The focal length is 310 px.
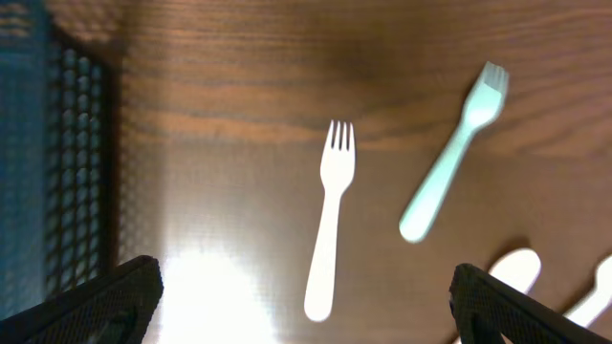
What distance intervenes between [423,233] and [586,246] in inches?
5.72

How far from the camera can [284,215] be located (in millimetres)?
252

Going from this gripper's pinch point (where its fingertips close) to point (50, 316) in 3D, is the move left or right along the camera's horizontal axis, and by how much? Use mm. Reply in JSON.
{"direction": "left", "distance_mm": 49}

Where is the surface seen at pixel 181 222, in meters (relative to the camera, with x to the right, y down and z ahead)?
(-0.098, 0.041, 0.249)

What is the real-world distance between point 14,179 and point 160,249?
0.406ft

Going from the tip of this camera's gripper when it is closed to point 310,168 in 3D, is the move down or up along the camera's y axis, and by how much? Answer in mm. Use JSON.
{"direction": "up", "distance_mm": 36}

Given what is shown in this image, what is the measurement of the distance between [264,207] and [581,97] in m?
0.283

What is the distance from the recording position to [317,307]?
254mm

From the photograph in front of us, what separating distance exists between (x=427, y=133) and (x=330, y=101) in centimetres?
8.5

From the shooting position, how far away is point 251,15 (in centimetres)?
24.8

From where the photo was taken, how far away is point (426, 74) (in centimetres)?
25.5

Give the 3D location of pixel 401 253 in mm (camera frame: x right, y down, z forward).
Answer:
(81, 69, 257)

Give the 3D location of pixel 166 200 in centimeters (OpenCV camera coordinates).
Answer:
(-10.9, 2.4, 24.8)

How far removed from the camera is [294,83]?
0.250 metres

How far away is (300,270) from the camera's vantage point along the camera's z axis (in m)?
0.254

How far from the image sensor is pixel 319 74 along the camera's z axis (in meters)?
0.251

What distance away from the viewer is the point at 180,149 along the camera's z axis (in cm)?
24.8

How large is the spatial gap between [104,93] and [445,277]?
12.11 inches

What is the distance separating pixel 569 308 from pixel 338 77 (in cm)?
27.8

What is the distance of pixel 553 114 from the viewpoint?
259 mm

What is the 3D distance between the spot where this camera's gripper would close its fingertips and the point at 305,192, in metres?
0.159

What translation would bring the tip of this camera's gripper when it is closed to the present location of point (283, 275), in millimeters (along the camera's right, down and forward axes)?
(-16, 51, 158)
